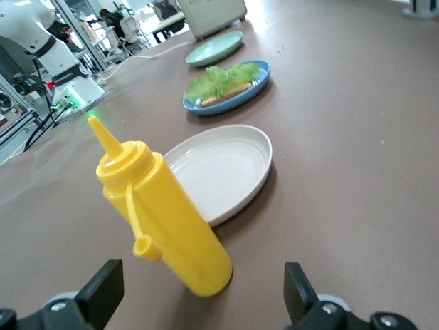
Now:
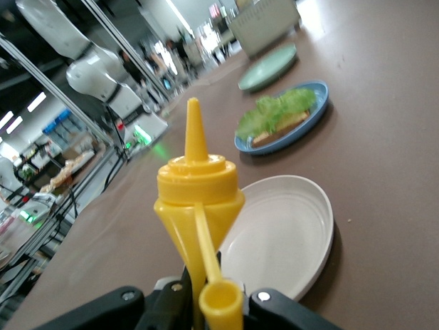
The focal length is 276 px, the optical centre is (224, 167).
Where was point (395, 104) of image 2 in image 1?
[321, 81]
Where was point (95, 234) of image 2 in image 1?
[17, 189]
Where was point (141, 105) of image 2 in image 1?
[77, 65]
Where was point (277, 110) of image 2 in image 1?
[225, 78]
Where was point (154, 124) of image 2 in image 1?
[90, 88]
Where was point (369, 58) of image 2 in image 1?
[304, 48]
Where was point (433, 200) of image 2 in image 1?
[342, 142]
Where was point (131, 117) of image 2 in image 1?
[64, 75]
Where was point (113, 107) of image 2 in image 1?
[43, 62]
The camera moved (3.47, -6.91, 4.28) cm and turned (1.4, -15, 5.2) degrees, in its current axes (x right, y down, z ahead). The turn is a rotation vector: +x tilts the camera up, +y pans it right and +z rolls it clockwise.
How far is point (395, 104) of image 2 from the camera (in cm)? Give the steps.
Match in image 1: (321, 81)
Lens distortion: small
With the camera's turn undone = (321, 81) rotated by (-1.4, 15, -5.2) degrees = (402, 64)
Parallax in y = 64 - 104 = -40 px
Pixels from centre = 64 - 167 = -103 px
Depth = (focal length * move down - pixels from centre * move ahead) / parallax = (276 * (-6.91) - (-103) * 4.28) / (-40) = (-1907.16 - (-440.84)) / (-40) = -1466.32 / (-40) = 36.7 cm
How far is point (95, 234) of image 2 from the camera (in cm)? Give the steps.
Match in image 1: (17, 189)
Lens distortion: small
With the camera's turn undone = (17, 189) rotated by (-1.4, 15, -5.2) degrees = (115, 206)
Parallax in y = 206 - 234 = -28 px
Pixels from centre = 206 - 167 = 39 px
Depth = (focal length * move down - pixels from centre * move ahead) / parallax = (276 * (-6.91) - 39 * 4.28) / (-28) = (-1907.16 - 166.92) / (-28) = -2074.08 / (-28) = 74.1 cm
